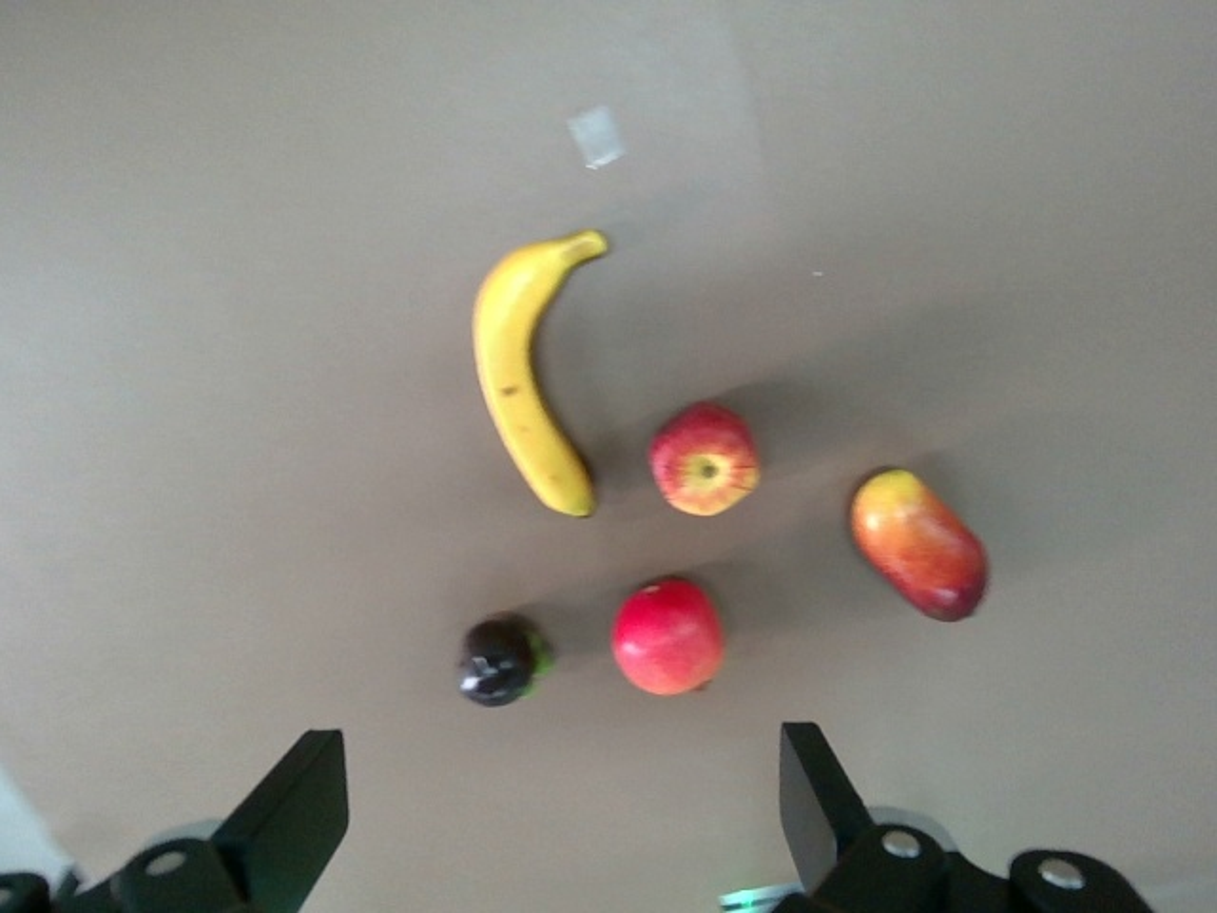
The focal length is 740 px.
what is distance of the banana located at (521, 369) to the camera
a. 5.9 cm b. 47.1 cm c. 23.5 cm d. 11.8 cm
b
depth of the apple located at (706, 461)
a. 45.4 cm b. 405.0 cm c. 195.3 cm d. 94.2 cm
a
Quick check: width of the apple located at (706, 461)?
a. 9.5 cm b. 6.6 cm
b
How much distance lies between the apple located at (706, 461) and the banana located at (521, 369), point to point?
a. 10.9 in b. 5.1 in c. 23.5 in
b
